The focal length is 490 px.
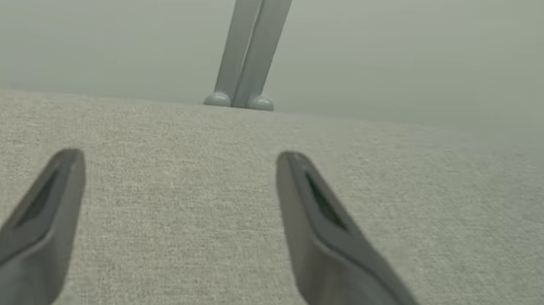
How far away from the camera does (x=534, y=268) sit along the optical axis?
1.017ft

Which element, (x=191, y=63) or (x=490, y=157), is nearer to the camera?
(x=490, y=157)

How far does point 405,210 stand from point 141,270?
6.92 inches

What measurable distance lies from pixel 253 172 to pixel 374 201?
76 millimetres

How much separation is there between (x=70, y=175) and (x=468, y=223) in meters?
0.289

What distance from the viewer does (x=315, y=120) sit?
0.424 meters

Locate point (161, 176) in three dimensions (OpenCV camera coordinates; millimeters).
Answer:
(-64, 14, 276)

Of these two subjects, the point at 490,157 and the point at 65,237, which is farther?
the point at 490,157

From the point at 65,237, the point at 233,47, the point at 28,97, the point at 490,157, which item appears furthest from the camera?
the point at 233,47

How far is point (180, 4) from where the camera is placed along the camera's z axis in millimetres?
613

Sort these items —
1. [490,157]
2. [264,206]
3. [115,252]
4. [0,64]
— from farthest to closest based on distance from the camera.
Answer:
[0,64] → [490,157] → [264,206] → [115,252]

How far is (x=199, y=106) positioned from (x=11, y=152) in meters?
0.163

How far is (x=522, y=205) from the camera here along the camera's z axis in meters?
0.373

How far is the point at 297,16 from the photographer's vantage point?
678mm

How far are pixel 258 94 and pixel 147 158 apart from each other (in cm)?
45.5

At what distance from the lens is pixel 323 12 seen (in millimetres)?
687

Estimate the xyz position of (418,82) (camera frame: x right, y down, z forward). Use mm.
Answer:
(217, -109, 800)

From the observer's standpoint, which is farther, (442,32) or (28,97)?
(442,32)

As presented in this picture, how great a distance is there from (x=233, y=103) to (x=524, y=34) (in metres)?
0.447

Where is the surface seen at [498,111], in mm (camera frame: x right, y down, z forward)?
(361, -69, 883)

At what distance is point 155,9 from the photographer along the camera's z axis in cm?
60.7

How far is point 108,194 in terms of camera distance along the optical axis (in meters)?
0.249

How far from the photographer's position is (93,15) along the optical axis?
1.916 feet
